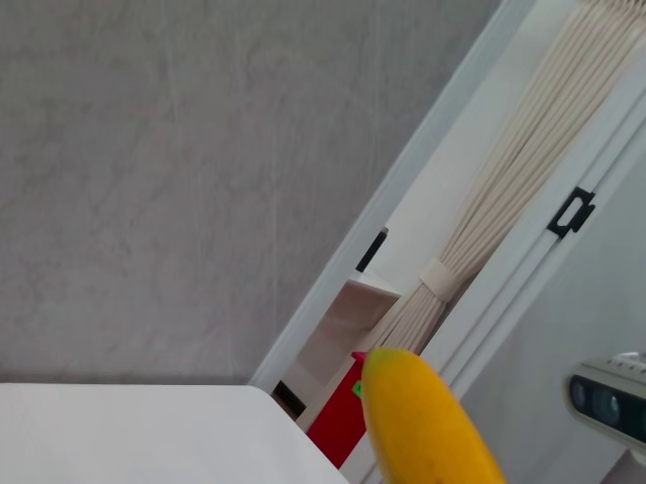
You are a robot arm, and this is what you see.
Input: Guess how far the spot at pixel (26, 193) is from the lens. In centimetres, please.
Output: 46.1 centimetres
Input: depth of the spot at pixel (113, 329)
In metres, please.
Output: 0.604 metres
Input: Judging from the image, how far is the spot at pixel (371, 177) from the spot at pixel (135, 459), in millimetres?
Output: 409 millimetres
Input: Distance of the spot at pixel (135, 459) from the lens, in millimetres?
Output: 545 millimetres
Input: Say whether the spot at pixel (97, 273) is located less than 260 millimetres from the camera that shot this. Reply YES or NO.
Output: NO
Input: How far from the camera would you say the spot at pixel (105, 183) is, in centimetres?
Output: 50.2 centimetres
